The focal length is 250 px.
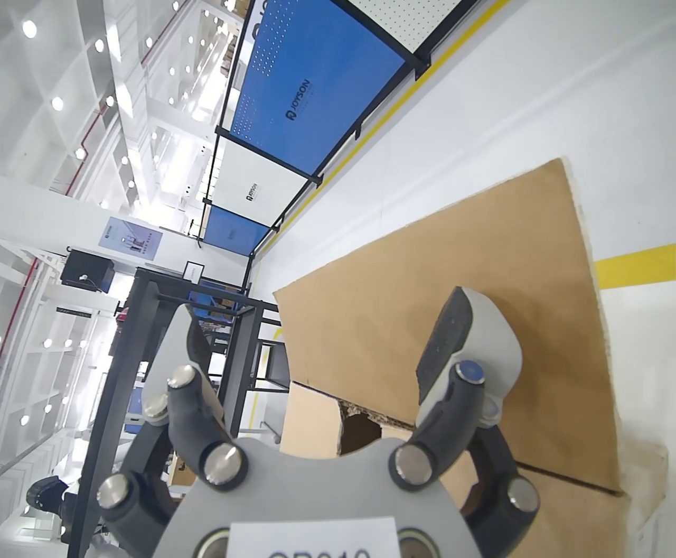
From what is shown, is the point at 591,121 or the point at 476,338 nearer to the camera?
the point at 476,338

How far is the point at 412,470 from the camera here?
0.053 m

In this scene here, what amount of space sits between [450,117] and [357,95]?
0.974m

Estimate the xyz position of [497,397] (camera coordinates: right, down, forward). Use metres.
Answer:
(0.051, 0.035, 0.075)

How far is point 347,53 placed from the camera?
5.627 feet

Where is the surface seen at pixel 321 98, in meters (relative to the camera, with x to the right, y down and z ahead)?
(-0.054, -1.539, 2.067)

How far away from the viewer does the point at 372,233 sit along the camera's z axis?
5.666 feet

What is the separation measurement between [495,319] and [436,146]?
1653 millimetres

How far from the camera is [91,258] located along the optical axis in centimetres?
310.8

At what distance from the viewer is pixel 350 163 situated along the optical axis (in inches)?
93.45

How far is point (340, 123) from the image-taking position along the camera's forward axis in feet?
7.458

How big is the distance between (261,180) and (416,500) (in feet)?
11.242

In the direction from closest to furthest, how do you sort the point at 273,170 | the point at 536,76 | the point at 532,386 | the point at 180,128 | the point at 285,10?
the point at 532,386 < the point at 536,76 < the point at 285,10 < the point at 273,170 < the point at 180,128

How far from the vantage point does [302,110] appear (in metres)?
2.185

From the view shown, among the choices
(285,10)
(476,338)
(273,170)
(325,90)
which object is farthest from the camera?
(273,170)

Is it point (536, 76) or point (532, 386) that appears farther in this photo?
point (536, 76)

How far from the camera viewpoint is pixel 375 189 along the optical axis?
1864 mm

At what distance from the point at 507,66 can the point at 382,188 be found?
0.926 metres

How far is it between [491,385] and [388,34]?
89.48 inches

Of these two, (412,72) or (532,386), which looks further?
(412,72)

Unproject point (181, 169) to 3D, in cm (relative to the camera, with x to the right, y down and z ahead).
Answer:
(-259.6, -199.0, 442.3)

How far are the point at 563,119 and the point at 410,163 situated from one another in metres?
0.845

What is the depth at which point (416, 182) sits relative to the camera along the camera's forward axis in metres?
1.481
